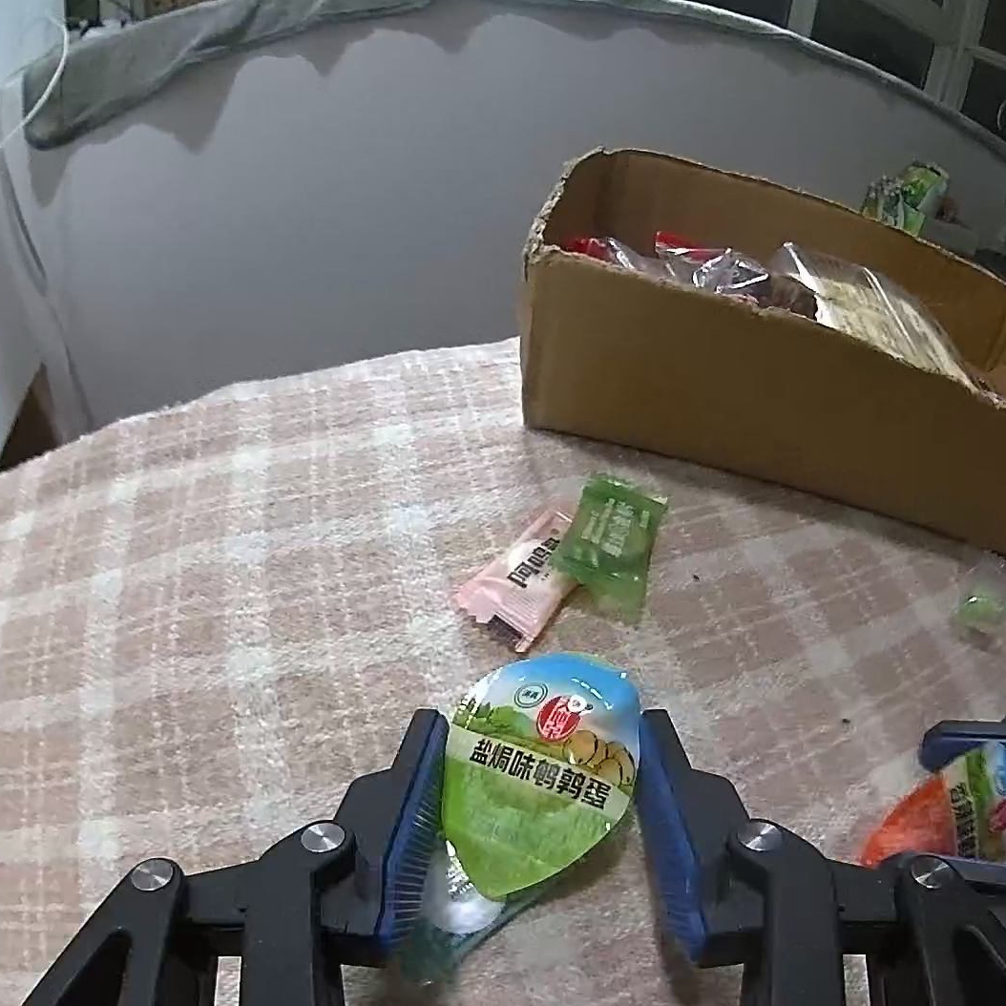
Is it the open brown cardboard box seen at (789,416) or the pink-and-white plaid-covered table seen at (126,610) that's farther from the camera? The open brown cardboard box is the more distant one.
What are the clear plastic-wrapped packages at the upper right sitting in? They are inside an open cardboard box.
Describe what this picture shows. A black and blue gripper holds a small green and blue snack packet over a plaid cloth, with pink and green wrapped packets and an open cardboard box of packaged items beyond it.
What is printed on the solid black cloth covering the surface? The cloth isn't solid black; it has a pale pink and white plaid pattern.
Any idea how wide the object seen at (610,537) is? It's about 0.9in across.
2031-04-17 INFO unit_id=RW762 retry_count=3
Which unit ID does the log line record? The log line records unit ID RW762.
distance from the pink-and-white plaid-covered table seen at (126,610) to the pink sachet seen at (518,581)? It comes to 4.4in.
